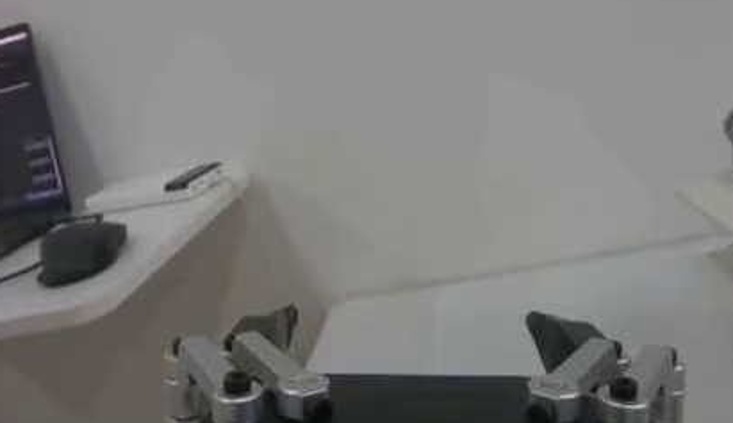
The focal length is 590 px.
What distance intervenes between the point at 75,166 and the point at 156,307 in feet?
0.755

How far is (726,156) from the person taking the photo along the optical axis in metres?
0.666

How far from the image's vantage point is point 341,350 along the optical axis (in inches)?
27.46

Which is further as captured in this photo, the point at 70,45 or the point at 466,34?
the point at 70,45

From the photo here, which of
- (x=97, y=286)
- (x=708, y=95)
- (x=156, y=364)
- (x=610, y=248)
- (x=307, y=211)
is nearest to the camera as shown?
(x=97, y=286)

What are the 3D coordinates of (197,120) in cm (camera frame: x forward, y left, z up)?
(77.4, 22.2, 12.0)

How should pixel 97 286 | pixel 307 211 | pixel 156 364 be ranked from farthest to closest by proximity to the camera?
pixel 156 364 > pixel 307 211 > pixel 97 286

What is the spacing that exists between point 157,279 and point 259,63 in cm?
35.2

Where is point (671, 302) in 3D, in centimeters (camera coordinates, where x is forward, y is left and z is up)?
(59.9, -31.6, -9.4)

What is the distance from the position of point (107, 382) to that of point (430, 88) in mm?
677

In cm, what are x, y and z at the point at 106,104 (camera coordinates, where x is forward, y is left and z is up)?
(79.1, 34.8, 14.4)

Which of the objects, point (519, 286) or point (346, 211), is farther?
point (346, 211)

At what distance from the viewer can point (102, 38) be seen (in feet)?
2.502

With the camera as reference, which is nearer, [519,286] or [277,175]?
[519,286]

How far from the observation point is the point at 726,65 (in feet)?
2.086

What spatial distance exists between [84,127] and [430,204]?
481 millimetres

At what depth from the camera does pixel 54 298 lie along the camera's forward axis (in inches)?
19.72

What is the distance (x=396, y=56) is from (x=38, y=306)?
0.453m

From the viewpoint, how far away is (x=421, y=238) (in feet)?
2.518

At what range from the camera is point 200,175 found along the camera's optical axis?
2.365ft

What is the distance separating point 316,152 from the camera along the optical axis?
0.757m

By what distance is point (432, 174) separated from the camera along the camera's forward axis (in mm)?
738

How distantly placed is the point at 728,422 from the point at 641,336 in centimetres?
12.6
